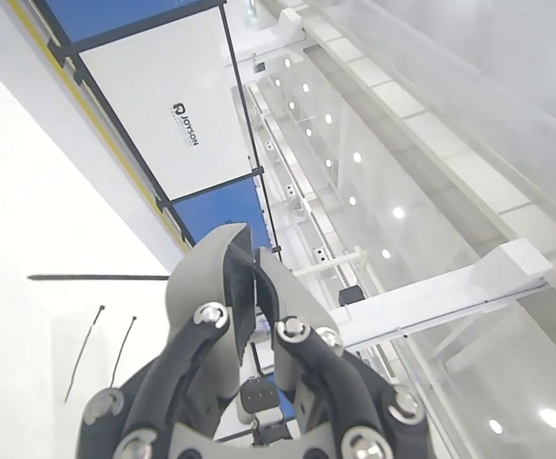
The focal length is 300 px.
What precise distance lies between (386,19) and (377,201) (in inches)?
84.95

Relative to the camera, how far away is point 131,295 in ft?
1.53

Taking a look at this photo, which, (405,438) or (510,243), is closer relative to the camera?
(405,438)

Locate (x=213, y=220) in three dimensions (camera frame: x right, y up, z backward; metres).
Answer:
(-0.491, 0.070, -2.152)

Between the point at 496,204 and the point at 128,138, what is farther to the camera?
the point at 496,204

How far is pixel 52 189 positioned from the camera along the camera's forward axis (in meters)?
0.34

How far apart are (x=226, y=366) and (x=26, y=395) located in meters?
0.27

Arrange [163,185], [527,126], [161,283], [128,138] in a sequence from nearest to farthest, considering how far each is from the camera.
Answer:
[161,283] < [128,138] < [163,185] < [527,126]

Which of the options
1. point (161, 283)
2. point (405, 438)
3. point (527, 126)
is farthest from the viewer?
point (527, 126)

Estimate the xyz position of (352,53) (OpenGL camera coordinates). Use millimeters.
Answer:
(933, 2320, -4082)

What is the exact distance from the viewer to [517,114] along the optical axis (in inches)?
108.21

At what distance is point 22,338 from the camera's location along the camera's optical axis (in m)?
0.25

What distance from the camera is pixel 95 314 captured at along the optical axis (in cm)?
36.6

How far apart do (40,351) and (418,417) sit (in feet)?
1.09

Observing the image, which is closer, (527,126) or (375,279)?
(527,126)

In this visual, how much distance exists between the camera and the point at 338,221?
5.14 meters

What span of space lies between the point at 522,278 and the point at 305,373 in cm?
290.4

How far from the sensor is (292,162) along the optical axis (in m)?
5.41

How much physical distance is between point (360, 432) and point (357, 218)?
498.8cm

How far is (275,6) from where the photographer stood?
15.801 feet

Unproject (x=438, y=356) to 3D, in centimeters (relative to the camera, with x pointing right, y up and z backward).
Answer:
(200.1, -162.1, -410.0)

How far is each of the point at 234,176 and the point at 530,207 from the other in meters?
2.53

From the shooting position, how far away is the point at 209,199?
2.01 meters
